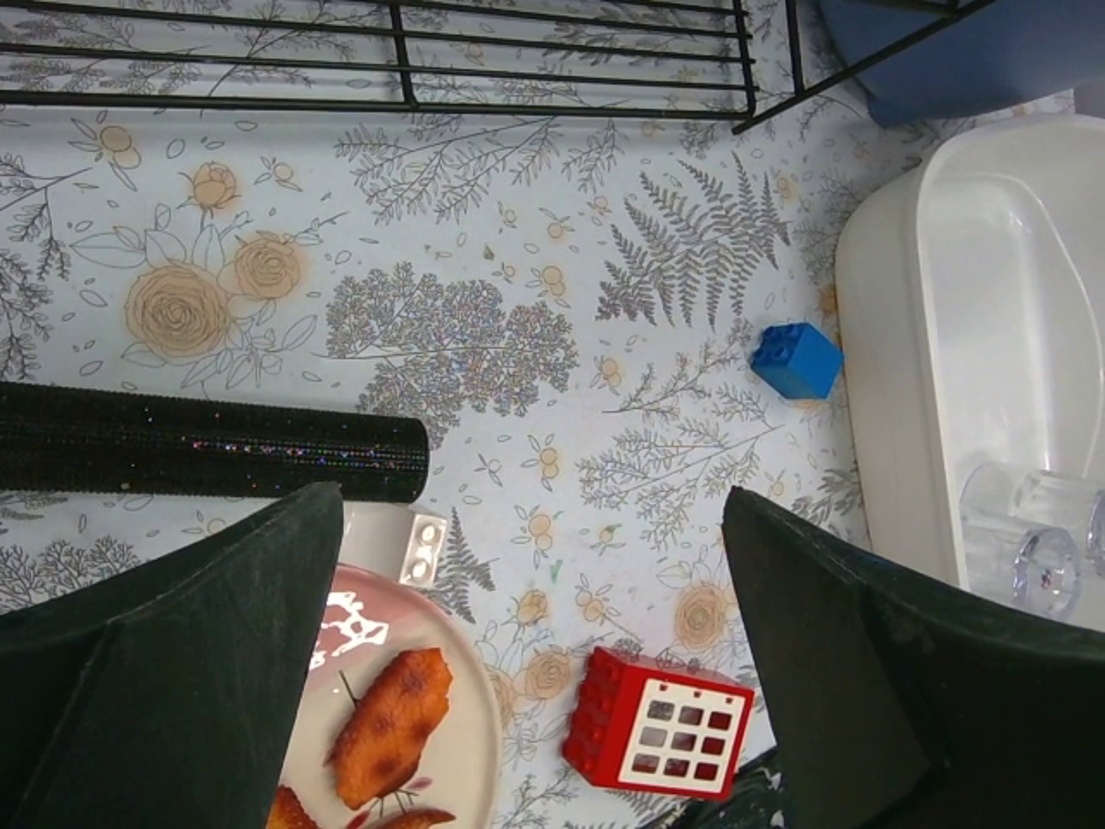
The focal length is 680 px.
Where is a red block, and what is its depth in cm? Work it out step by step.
Location: (653, 729)
Endpoints: (643, 790), (670, 667)
Size in pixels = √((670 - 643)² + (790 - 667)²) = 126 px
Actual size ≈ 6.6 cm
Distance = focal length × actual size / size in pixels = 680 × 6.6 / 126 = 35.6 cm
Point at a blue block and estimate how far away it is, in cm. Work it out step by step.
Location: (796, 358)
Endpoints: (762, 343), (835, 379)
Size in pixels = √((835 - 762)² + (379 - 343)²) = 81 px
Actual size ≈ 4.8 cm
Distance = focal length × actual size / size in pixels = 680 × 4.8 / 81 = 40.3 cm
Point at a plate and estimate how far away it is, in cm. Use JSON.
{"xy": [377, 620], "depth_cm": 31.4}
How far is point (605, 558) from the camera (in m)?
0.380
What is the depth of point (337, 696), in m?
0.307
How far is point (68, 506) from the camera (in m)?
0.266
